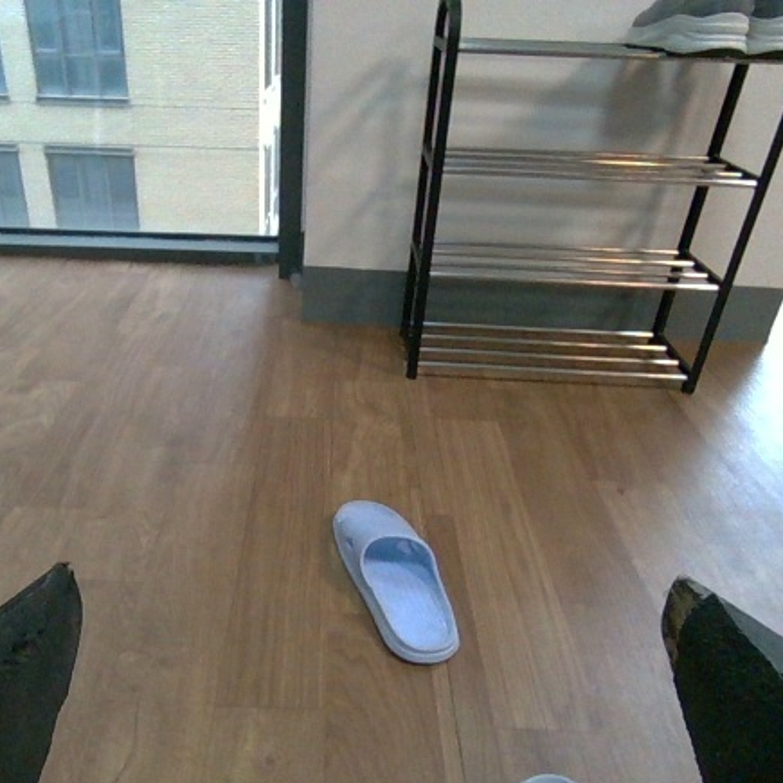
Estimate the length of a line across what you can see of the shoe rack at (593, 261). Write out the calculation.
Physical span ≈ 53.4 cm
Opposite edges: (577, 380), (625, 45)
Span in pixels = √((625 − 577)² + (380 − 45)²) = 338 px
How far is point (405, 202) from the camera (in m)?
1.354
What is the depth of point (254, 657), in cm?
72.6
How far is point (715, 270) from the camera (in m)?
1.409
